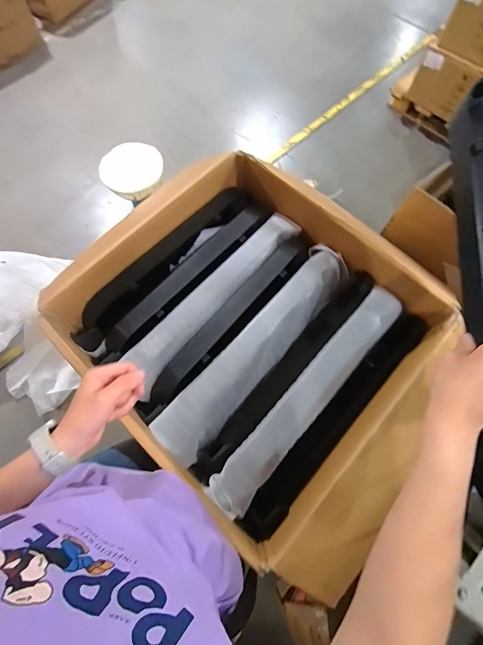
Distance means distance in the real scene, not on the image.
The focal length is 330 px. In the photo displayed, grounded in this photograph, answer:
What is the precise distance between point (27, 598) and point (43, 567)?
2.3 cm

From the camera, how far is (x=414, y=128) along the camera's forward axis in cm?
188.2

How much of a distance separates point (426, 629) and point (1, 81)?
117.52 inches

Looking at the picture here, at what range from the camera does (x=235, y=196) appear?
76.7 cm

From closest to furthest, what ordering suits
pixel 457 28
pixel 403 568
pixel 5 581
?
pixel 5 581
pixel 403 568
pixel 457 28

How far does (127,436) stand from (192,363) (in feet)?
0.77

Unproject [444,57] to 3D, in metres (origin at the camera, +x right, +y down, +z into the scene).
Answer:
(0.918, -1.199, 1.502)

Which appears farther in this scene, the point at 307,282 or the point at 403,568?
the point at 307,282

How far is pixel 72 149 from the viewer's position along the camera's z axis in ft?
5.64

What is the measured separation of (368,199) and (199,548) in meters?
1.96

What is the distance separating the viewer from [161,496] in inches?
16.16

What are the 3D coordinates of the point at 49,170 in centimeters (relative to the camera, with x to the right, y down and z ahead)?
(-99.7, -78.8, 171.9)

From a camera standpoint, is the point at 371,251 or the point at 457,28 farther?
the point at 457,28

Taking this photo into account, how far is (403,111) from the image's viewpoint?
1.87m

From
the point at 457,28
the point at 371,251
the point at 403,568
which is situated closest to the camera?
the point at 403,568

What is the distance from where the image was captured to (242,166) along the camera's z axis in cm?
74.3

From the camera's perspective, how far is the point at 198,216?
2.420 ft

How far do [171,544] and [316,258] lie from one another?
0.57 m

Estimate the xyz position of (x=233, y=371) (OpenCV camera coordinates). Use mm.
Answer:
(-16, 92, 624)

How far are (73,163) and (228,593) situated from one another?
1981 millimetres

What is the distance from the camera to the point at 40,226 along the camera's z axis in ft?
5.86

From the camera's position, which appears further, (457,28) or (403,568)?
(457,28)

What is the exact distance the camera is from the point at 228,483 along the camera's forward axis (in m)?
0.55
